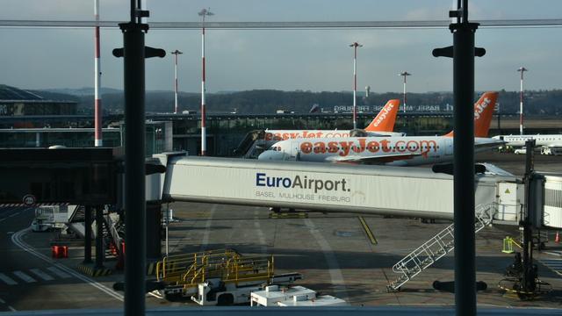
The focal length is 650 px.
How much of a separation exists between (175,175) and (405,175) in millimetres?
12676

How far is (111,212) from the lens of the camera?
43312 millimetres

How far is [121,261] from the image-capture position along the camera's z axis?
38344 millimetres

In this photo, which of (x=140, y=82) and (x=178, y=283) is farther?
(x=178, y=283)

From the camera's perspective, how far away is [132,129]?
6332mm

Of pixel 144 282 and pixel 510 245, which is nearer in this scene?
pixel 144 282

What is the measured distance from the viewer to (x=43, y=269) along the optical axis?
38031mm

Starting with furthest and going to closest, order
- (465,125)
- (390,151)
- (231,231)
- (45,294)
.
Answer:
(390,151), (231,231), (45,294), (465,125)

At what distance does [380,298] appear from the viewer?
30.4 meters

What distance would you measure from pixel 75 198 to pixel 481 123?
54572mm

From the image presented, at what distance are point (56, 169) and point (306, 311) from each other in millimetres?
27264

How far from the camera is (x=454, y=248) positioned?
21.5 feet

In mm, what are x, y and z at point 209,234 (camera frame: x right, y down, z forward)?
(-5482, 5886, 49656)

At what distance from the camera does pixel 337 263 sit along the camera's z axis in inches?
1516

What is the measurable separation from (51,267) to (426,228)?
2802 centimetres

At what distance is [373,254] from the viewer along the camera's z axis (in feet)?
135

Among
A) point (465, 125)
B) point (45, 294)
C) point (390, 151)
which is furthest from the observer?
point (390, 151)

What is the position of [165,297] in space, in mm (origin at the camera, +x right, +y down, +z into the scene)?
(-5489, 6616, 30812)

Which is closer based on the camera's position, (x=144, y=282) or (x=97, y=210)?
(x=144, y=282)

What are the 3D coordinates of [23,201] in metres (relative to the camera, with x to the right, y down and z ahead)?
(-13.12, 2.21, 33.00)

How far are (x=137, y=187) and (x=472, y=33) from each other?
3.61 meters

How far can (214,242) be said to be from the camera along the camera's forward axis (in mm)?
46219

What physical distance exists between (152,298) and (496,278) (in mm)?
17716
